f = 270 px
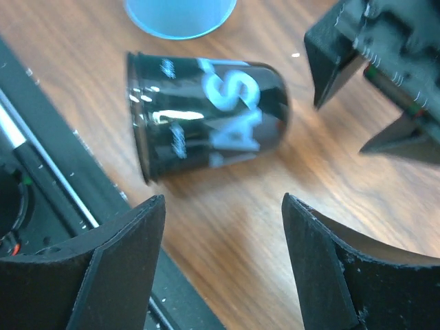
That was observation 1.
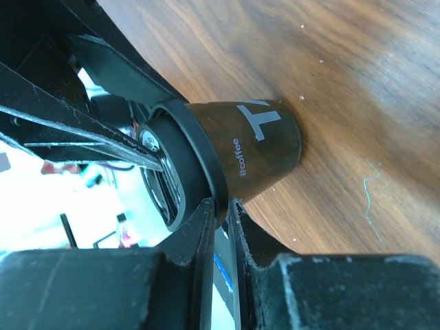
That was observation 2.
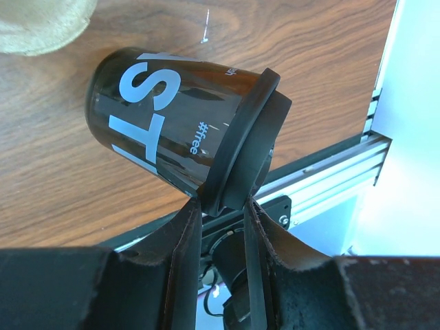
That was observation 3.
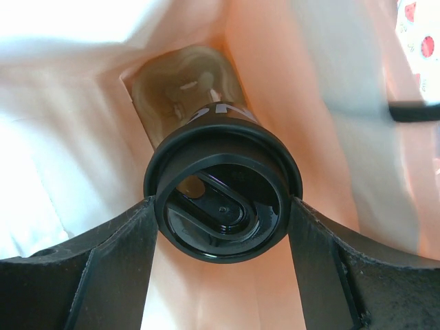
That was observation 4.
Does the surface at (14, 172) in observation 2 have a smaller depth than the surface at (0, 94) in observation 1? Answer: no
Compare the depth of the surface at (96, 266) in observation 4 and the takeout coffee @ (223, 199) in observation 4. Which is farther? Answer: takeout coffee @ (223, 199) in observation 4
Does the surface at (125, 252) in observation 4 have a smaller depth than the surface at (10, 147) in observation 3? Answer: yes
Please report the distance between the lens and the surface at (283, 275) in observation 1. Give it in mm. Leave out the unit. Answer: 211
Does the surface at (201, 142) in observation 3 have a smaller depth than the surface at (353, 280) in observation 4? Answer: no
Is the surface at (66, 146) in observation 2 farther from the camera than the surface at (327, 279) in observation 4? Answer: yes
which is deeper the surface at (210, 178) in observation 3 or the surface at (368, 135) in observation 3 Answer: surface at (368, 135) in observation 3
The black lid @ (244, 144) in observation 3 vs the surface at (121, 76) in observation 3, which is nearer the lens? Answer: black lid @ (244, 144) in observation 3
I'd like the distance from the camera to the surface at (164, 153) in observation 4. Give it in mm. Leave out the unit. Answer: 138
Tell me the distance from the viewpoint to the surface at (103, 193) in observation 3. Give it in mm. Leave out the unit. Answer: 245
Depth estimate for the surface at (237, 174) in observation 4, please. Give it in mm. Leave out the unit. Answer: 134
